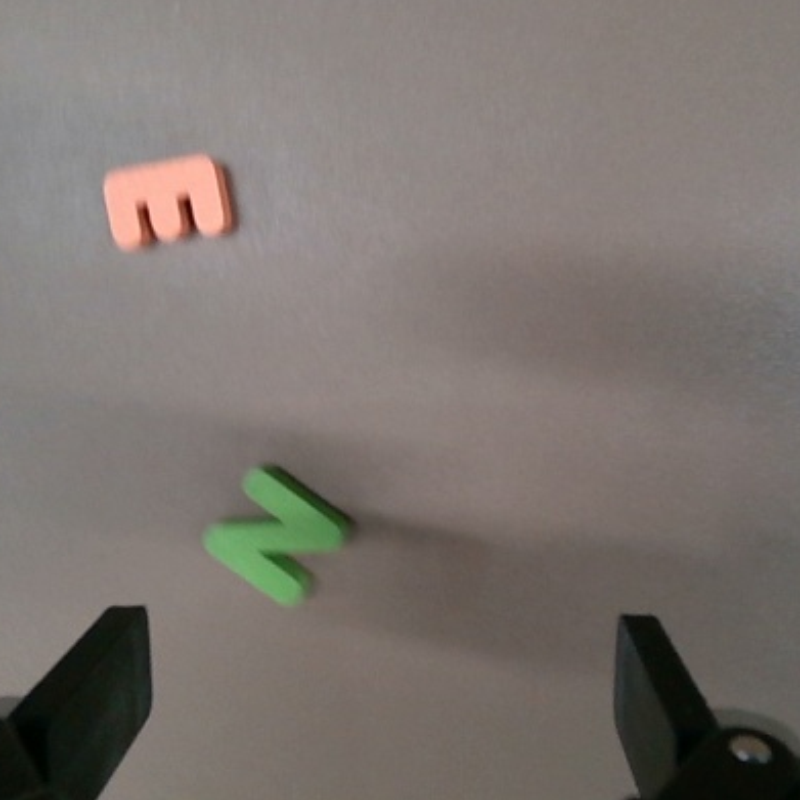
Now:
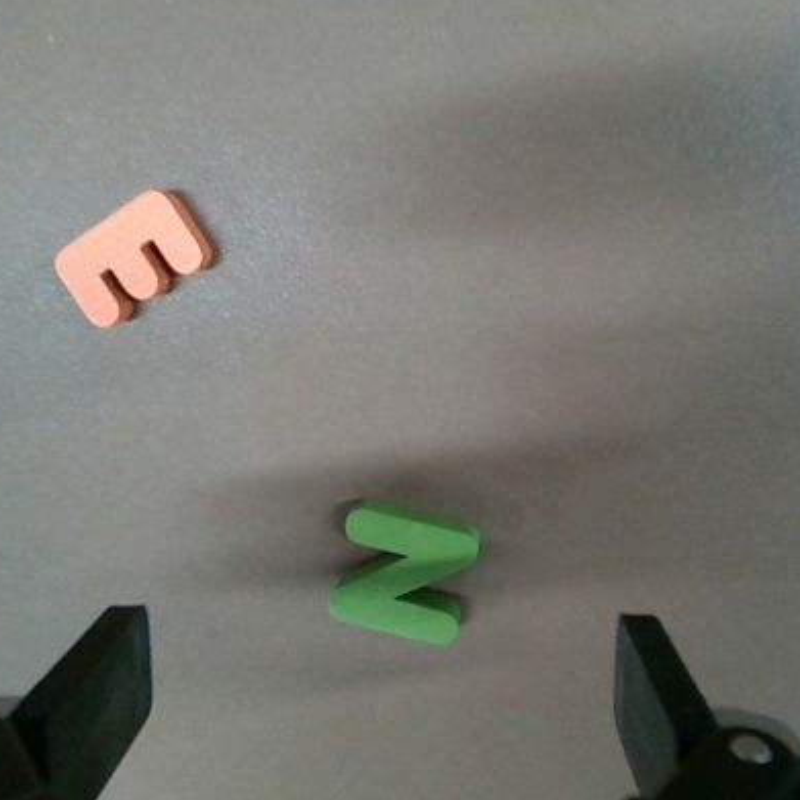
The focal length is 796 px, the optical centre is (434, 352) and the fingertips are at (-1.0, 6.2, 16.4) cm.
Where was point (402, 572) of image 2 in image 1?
[275, 534]
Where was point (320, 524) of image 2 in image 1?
[225, 469]
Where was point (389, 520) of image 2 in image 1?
[280, 489]
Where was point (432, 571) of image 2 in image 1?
[299, 544]
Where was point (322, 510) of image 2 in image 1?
[231, 456]
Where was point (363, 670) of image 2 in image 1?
[209, 600]
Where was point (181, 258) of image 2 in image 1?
[204, 217]
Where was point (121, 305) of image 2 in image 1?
[142, 233]
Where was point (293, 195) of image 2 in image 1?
[313, 206]
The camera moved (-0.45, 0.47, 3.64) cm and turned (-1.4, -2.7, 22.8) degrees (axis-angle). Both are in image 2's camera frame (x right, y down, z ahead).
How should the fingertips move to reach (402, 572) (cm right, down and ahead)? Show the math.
In image 1: (275, 534)
Lens distortion: small
Corrected for the turn = (275, 534) rotated by (1.4, 2.7, -22.8) degrees = (391, 553)
Shift in y = 553 - 572 = -19 px
Pixels from centre = 553 - 352 = 201 px
Depth = (focal length · move down - pixels from centre · move ahead) / shift = (796 · 0.47 - 201 · 3.64) / (-19) = (374.12 - 731.64) / (-19) = -357.52 / (-19) = 18.8 cm
Right of the camera = (x - centre x) · depth / focal length = (402 - 434) · 18.8 / 796 = -0.8 cm
Down from the camera = (y - centre y) · depth / focal length = (572 - 352) · 18.8 / 796 = 5.2 cm
Offset = (right, down, depth) - fingertips = (-0.8, 5.2, 18.8) - (-1.0, 6.2, 16.4) = (0.2, -1.0, 2.4) cm
Between the fingers? no
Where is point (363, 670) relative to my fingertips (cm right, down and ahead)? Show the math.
In image 1: (209, 600)
Lens distortion: small
Corrected for the turn = (209, 600) rotated by (1.4, 2.7, -22.8) degrees = (357, 636)
Shift in y = 636 - 670 = -34 px
Pixels from centre = 636 - 352 = 284 px
Depth = (focal length · move down - pixels from centre · move ahead) / shift = (796 · 0.47 - 284 · 3.64) / (-34) = (374.12 - 1033.76) / (-34) = -659.64 / (-34) = 19.4 cm
Right of the camera = (x - centre x) · depth / focal length = (363 - 434) · 19.4 / 796 = -1.7 cm
Down from the camera = (y - centre y) · depth / focal length = (670 - 352) · 19.4 / 796 = 7.8 cm
Offset = (right, down, depth) - fingertips = (-1.7, 7.8, 19.4) - (-1.0, 6.2, 16.4) = (-0.7, 1.6, 3.0) cm
Between the fingers? no
